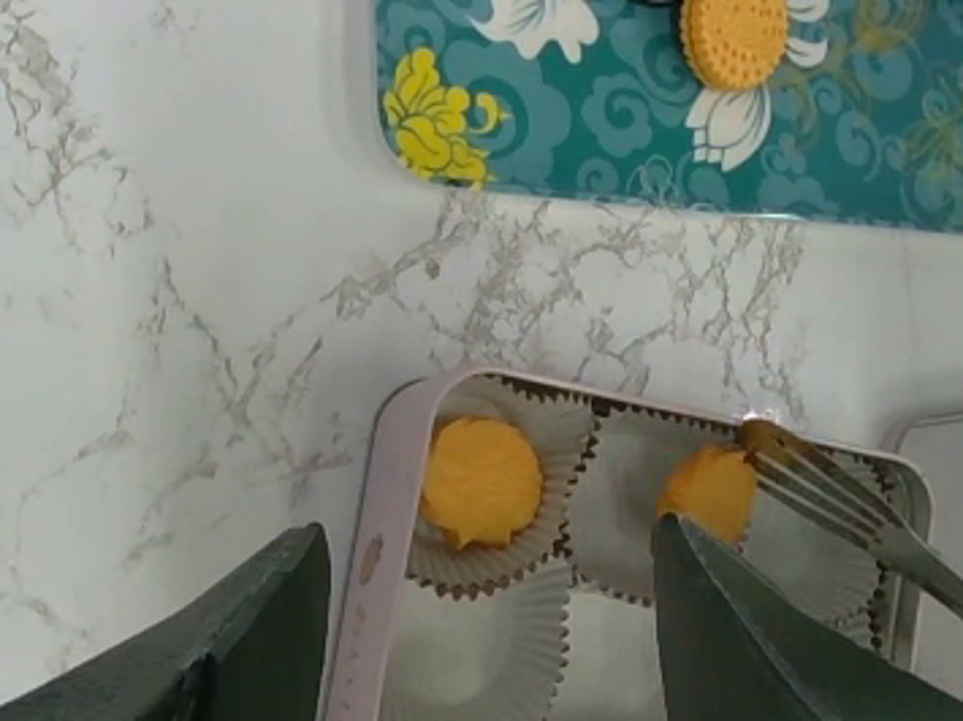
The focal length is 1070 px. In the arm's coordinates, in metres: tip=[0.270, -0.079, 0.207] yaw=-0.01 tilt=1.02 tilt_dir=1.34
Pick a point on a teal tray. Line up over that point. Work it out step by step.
Teal tray: at (912, 112)
Going straight down, the gripper lands at: (278, 535)
Gap right in the image ≈ 0.249 m
Gap up in the image ≈ 0.169 m
Image right, in the arm's axes = (cos(yaw), sin(yaw)) = (cos(-0.01), sin(-0.01)) = (1.000, -0.010)
Image up, in the arm's axes = (-sin(yaw), cos(yaw)) = (0.010, 1.000)
Move = gap right * image right + gap up * image up = 0.249 * (1.000, -0.010) + 0.169 * (0.010, 1.000) = (0.251, 0.167) m
New position = tip + move = (0.270, -0.079) + (0.251, 0.167) = (0.521, 0.088) m
Distance to move = sqrt(0.251^2 + 0.167^2) = 0.301 m
Lined up before the move (within 0.02 m)? 0.301 >= 0.02, so no
